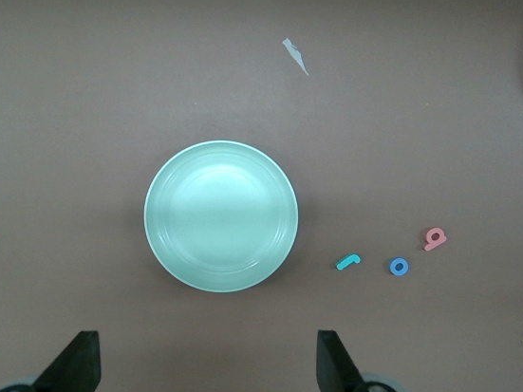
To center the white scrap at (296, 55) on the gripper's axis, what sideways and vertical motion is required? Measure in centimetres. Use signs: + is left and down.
[-9.2, -21.9]
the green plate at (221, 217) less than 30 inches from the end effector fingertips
yep
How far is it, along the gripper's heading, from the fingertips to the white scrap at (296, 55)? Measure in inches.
12.8
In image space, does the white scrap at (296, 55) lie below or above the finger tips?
above
